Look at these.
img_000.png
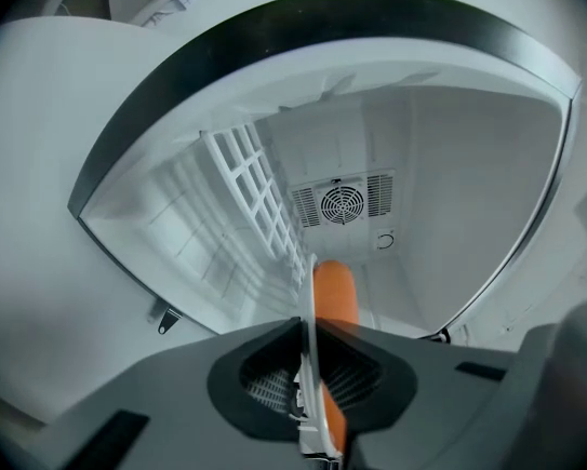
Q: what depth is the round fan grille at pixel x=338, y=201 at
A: Estimated at 29.2 centimetres.
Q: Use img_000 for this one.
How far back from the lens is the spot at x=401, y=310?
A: 26.8 centimetres or so.
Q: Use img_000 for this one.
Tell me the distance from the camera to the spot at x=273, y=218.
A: 17.3 centimetres.
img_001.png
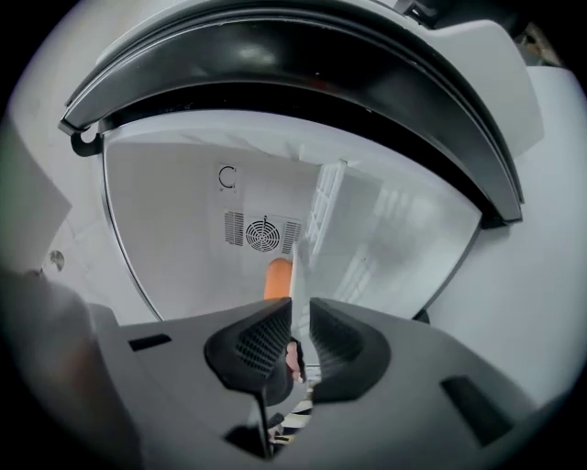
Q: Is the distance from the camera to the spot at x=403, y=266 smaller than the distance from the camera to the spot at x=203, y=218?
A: Yep
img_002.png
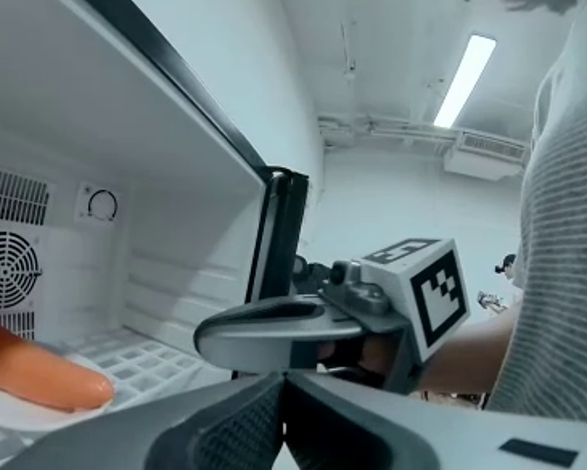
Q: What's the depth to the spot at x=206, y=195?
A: Estimated at 29.9 centimetres.
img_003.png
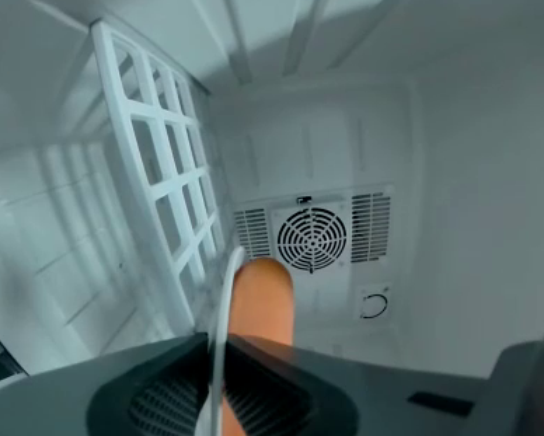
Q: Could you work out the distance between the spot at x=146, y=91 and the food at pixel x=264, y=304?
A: approx 13.4 centimetres
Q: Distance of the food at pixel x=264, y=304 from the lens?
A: I'd say 13.0 centimetres.
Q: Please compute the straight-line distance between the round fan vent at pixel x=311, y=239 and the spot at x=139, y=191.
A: They're about 21.4 centimetres apart.
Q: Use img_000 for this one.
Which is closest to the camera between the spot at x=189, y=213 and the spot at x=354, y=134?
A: The spot at x=354, y=134 is closest.
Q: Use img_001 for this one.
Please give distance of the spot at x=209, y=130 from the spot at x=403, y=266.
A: They're about 29.6 centimetres apart.
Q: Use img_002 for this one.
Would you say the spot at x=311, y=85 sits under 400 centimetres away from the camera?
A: Yep
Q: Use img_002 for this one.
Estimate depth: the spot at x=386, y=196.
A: Depth: 335.5 centimetres.
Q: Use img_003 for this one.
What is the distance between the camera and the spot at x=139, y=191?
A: The spot at x=139, y=191 sits about 6.2 centimetres away.
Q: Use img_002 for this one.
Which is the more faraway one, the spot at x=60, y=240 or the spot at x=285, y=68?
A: The spot at x=285, y=68, by depth.
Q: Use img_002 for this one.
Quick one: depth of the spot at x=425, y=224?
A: It's 315.9 centimetres away.
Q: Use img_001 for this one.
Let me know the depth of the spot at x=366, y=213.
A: Depth: 29.5 centimetres.
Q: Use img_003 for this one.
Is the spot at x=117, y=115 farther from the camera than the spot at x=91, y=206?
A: Nope
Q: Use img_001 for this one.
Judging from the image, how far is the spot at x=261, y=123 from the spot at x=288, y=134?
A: Somewhere around 1.6 centimetres.
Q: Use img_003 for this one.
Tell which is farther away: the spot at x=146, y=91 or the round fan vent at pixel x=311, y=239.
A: The round fan vent at pixel x=311, y=239 lies farther out.
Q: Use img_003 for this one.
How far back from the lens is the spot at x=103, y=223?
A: That's 20.7 centimetres.
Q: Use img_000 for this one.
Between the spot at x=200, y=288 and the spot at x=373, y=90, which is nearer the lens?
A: The spot at x=373, y=90 is closer to the camera.
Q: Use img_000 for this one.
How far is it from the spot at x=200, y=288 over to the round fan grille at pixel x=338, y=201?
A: It's about 29.0 centimetres.
